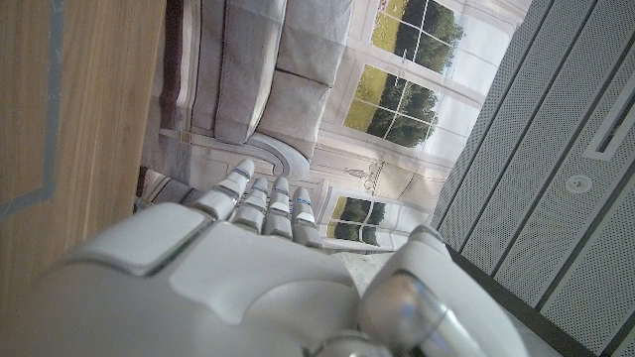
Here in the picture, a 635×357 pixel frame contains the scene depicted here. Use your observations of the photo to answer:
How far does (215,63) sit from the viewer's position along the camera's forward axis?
531 mm

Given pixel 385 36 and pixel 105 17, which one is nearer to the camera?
pixel 105 17

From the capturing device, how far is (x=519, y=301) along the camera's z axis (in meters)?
1.079

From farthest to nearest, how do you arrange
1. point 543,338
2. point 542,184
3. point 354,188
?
1. point 542,184
2. point 543,338
3. point 354,188

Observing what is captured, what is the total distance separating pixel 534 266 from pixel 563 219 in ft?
0.774

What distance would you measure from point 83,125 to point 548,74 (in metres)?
1.785

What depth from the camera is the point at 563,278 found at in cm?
97.0

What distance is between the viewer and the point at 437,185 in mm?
772

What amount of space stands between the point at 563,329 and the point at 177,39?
1.675m

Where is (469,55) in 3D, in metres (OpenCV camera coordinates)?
(0.427, -0.345, 0.627)

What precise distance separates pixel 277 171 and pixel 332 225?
25.8cm

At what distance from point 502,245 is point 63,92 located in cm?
165.3

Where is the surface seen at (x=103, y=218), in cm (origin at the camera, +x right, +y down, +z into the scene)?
(-44.3, 6.2, 45.2)

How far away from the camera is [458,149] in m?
0.731

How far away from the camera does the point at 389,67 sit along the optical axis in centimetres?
57.8

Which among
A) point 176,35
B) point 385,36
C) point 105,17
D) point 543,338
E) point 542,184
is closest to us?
point 105,17

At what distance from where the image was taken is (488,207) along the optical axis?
1.283 meters

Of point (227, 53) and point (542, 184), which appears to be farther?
point (542, 184)

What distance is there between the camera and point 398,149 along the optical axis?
0.680 meters

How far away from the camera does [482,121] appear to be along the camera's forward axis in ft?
4.552

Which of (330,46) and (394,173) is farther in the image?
(394,173)

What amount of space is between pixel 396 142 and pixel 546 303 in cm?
106.1

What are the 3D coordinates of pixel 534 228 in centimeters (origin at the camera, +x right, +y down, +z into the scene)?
(105.7, 19.4, 108.7)
